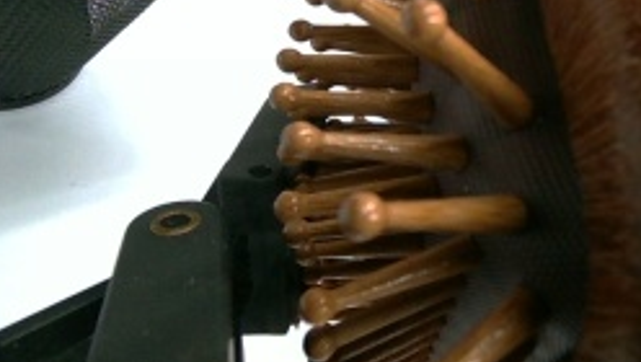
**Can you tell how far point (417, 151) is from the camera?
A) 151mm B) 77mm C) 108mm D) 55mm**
B

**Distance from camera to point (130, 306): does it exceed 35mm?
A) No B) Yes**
B

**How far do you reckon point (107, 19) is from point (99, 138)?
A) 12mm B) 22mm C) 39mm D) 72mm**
D

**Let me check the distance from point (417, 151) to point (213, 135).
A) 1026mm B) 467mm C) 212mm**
C

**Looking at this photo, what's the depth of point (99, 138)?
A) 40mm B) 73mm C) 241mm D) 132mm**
C

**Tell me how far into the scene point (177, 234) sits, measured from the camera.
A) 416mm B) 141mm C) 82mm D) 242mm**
C

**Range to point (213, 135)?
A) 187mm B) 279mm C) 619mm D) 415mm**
B

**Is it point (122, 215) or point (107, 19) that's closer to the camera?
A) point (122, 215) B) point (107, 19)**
B

